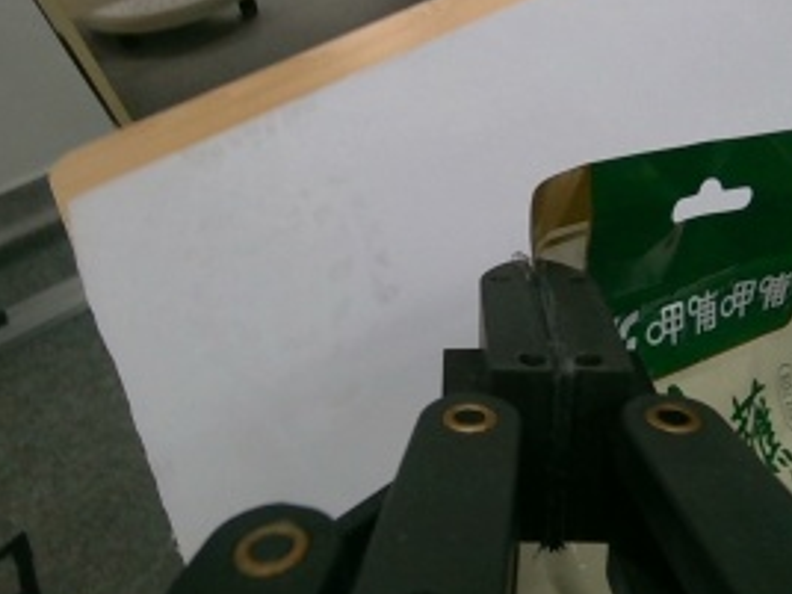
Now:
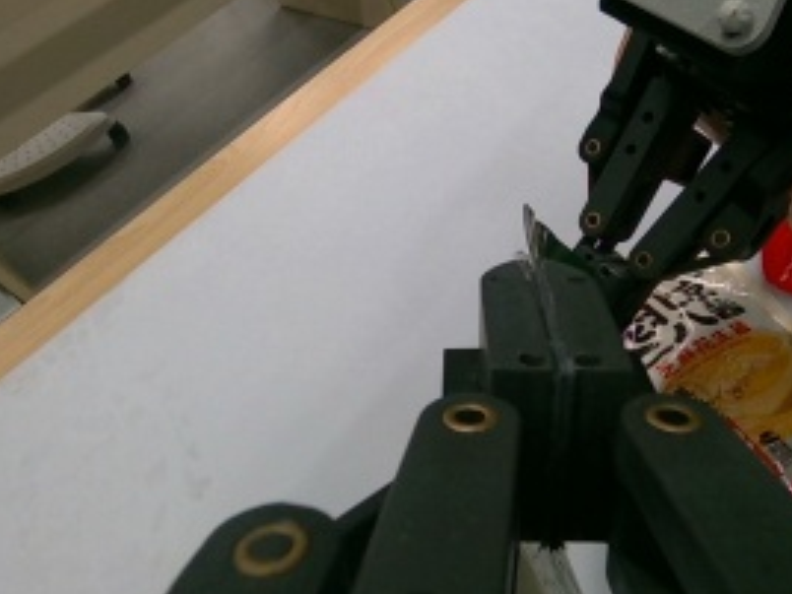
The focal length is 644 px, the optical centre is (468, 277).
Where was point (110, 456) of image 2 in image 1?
[293, 242]
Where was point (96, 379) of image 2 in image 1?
[282, 171]
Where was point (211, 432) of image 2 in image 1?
[403, 246]
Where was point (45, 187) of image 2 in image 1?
[167, 38]
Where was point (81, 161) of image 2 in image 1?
[206, 22]
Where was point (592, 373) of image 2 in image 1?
on the gripper
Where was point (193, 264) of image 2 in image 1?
[394, 92]
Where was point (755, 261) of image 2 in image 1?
out of view
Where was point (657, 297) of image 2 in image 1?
out of view
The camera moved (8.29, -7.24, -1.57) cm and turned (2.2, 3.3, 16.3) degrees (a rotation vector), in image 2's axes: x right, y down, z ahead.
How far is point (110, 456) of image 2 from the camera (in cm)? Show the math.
Same point in image 1: (293, 242)
Lens distortion: small
With the camera's turn undone = (293, 242) rotated by (-2.2, -3.3, -16.3) degrees = (254, 323)
Parallax in x = 254 − 110 = 144 px
Pixels from centre = 254 − 468 = -214 px
Depth = (focal length × move right − pixels from centre × move ahead) ÷ parallax = (644 × 8.29 − (-214) × (-1.57)) ÷ 144 = (5338.76 − 335.98) ÷ 144 = 5002.78 ÷ 144 = 34.7 cm
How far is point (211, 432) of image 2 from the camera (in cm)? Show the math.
Same point in image 1: (403, 246)
Lens distortion: small
With the camera's turn undone = (403, 246) rotated by (-2.2, -3.3, -16.3) degrees = (363, 295)
Parallax in x = 363 − 211 = 152 px
Pixels from centre = 363 − 468 = -105 px
Depth = (focal length × move right − pixels from centre × move ahead) ÷ parallax = (644 × 8.29 − (-105) × (-1.57)) ÷ 152 = (5338.76 − 164.85) ÷ 152 = 5173.91 ÷ 152 = 34.0 cm
